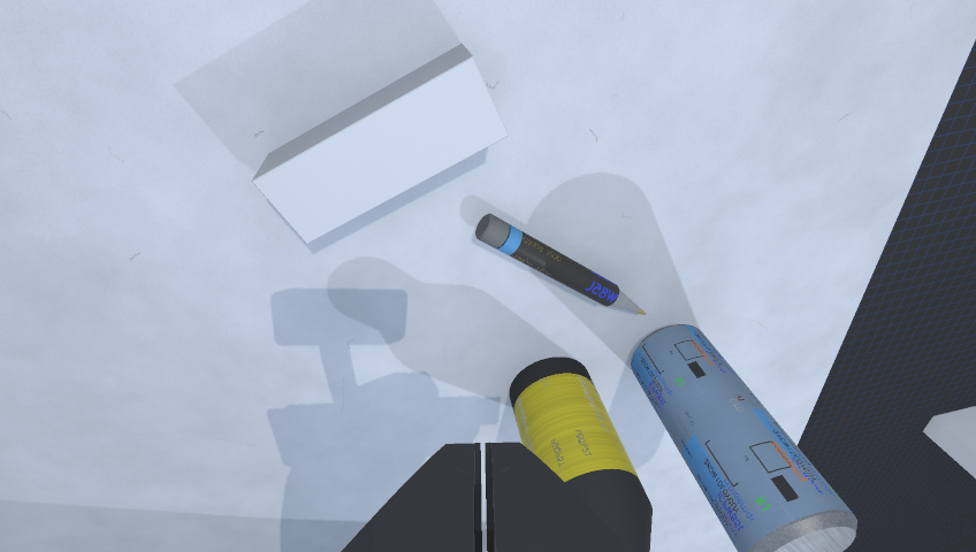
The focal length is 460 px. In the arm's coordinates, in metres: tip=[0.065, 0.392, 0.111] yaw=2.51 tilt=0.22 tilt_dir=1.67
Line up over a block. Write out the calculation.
Block: pixel (382, 145)
Going straight down, the gripper lands at: (438, 215)
Offset right in the image: about -0.020 m
Offset up in the image: about 0.048 m
Image right, in the arm's axes = (cos(yaw), sin(yaw)) = (cos(2.51), sin(2.51)) = (-0.807, 0.590)
Image up, in the arm's axes = (-sin(yaw), cos(yaw)) = (-0.590, -0.807)
Move = offset right * image right + offset up * image up = -0.020 * (-0.807, 0.590) + 0.048 * (-0.590, -0.807) = (-0.012, -0.051) m
Goal = tip + move = (0.065, 0.392) + (-0.012, -0.051) = (0.053, 0.341) m
Distance to move = sqrt((-0.012)^2 + (-0.051)^2) = 0.052 m
Lined up before the move (within 0.02 m)? 0.052 >= 0.02, so no
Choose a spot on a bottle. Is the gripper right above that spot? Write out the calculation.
Bottle: pixel (581, 444)
Going straight down, the gripper lands at: (438, 215)
Offset right in the image: about 0.065 m
Offset up in the image: about -0.109 m
Image right, in the arm's axes = (cos(yaw), sin(yaw)) = (cos(2.51), sin(2.51)) = (-0.807, 0.590)
Image up, in the arm's axes = (-sin(yaw), cos(yaw)) = (-0.590, -0.807)
Move = offset right * image right + offset up * image up = 0.065 * (-0.807, 0.590) + (-0.109) * (-0.590, -0.807) = (0.012, 0.126) m
Goal = tip + move = (0.065, 0.392) + (0.012, 0.126) = (0.077, 0.518) m
Distance to move = sqrt(0.012^2 + 0.126^2) = 0.127 m
Lined up (within 0.02 m)? 0.127 >= 0.02, so no
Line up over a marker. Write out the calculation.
Marker: pixel (551, 262)
Going straight down, the gripper lands at: (438, 215)
Offset right in the image: about 0.057 m
Offset up in the image: about -0.025 m
Image right, in the arm's axes = (cos(yaw), sin(yaw)) = (cos(2.51), sin(2.51)) = (-0.807, 0.590)
Image up, in the arm's axes = (-sin(yaw), cos(yaw)) = (-0.590, -0.807)
Move = offset right * image right + offset up * image up = 0.057 * (-0.807, 0.590) + (-0.025) * (-0.590, -0.807) = (-0.031, 0.054) m
Goal = tip + move = (0.065, 0.392) + (-0.031, 0.054) = (0.034, 0.446) m
Distance to move = sqrt((-0.031)^2 + 0.054^2) = 0.062 m
Lined up before the move (within 0.02 m)? 0.062 >= 0.02, so no
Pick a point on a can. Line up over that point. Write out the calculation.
Can: pixel (738, 450)
Going straight down, the gripper lands at: (438, 215)
Offset right in the image: about 0.134 m
Offset up in the image: about -0.094 m
Image right, in the arm's axes = (cos(yaw), sin(yaw)) = (cos(2.51), sin(2.51)) = (-0.807, 0.590)
Image up, in the arm's axes = (-sin(yaw), cos(yaw)) = (-0.590, -0.807)
Move = offset right * image right + offset up * image up = 0.134 * (-0.807, 0.590) + (-0.094) * (-0.590, -0.807) = (-0.053, 0.155) m
Goal = tip + move = (0.065, 0.392) + (-0.053, 0.155) = (0.012, 0.547) m
Distance to move = sqrt((-0.053)^2 + 0.155^2) = 0.164 m
Lined up before the move (within 0.02 m)? 0.164 >= 0.02, so no
